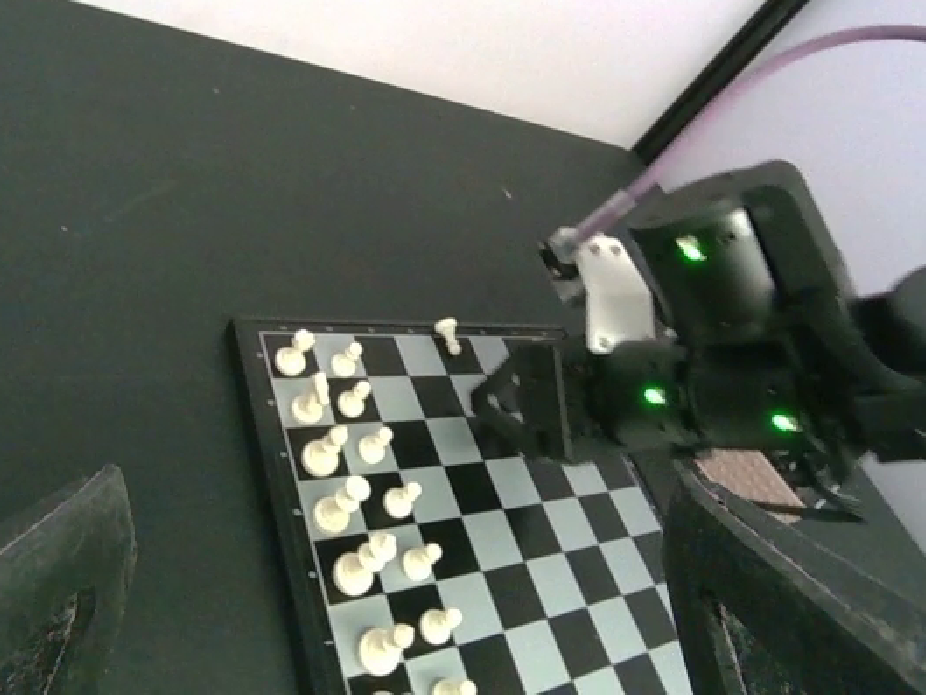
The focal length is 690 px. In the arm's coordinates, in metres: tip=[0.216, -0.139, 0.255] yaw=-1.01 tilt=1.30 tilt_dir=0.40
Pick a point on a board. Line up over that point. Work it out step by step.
Board: pixel (552, 564)
Spot straight below the gripper: below the picture
Gap right in the picture ≈ 0.225 m
Gap up in the picture ≈ 0.128 m
Picture right, in the arm's axes = (cos(yaw), sin(yaw)) = (cos(-1.01), sin(-1.01)) = (0.532, -0.847)
Picture up, in the arm's axes = (-sin(yaw), cos(yaw)) = (0.847, 0.532)
Move = gap right × picture right + gap up × picture up = 0.225 × (0.532, -0.847) + 0.128 × (0.847, 0.532) = (0.228, -0.122) m
Target = tip + move = (0.216, -0.139) + (0.228, -0.122) = (0.444, -0.261) m
Length of the move = √(0.228² + (-0.122)²) = 0.259 m
Lined up to begin with (within 0.02 m)? 0.259 ≥ 0.02, so no
